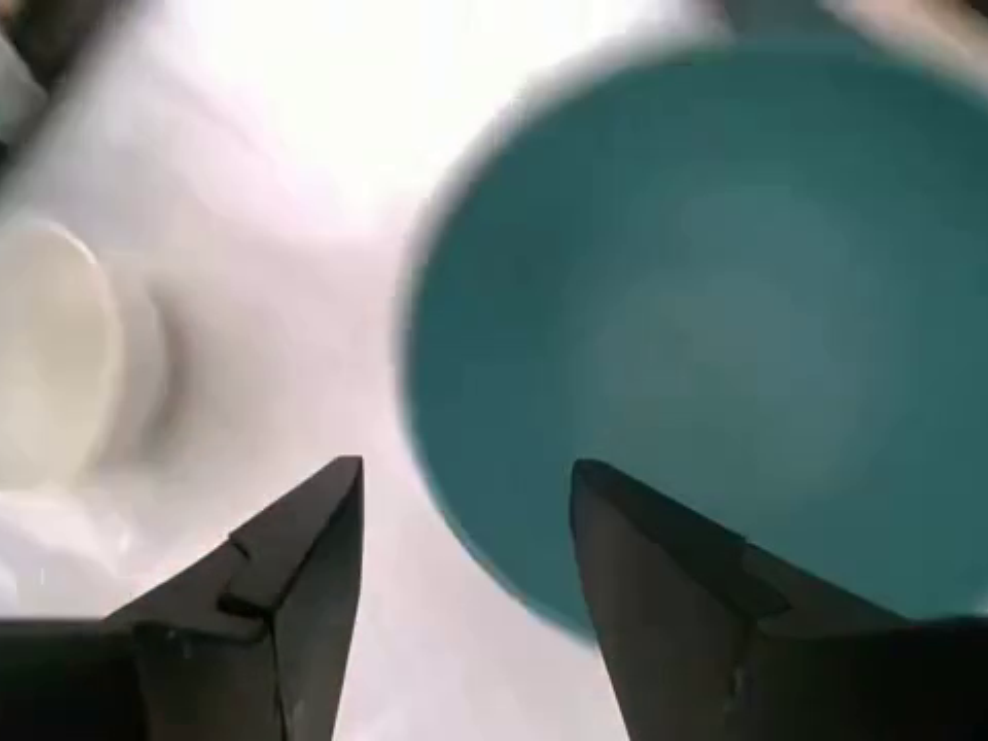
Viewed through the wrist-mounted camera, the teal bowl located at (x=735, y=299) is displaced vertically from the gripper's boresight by 0.004 m up.
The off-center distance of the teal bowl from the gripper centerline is 0.094 m to the right.
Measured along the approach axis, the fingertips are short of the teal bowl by 0.110 m.
